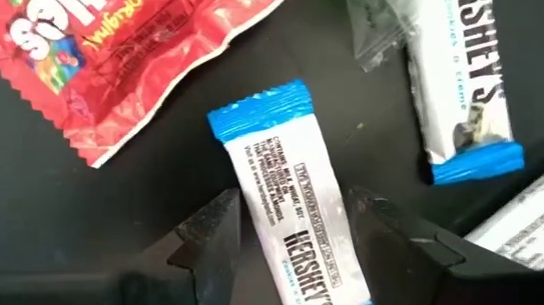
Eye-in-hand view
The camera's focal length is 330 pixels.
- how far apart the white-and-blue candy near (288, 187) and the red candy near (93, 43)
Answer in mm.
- 71 mm
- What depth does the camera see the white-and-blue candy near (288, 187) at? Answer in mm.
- 104 mm
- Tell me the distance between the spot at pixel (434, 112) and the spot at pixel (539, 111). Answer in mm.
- 45 mm
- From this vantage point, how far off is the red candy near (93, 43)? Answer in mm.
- 91 mm
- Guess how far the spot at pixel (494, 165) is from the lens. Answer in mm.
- 117 mm
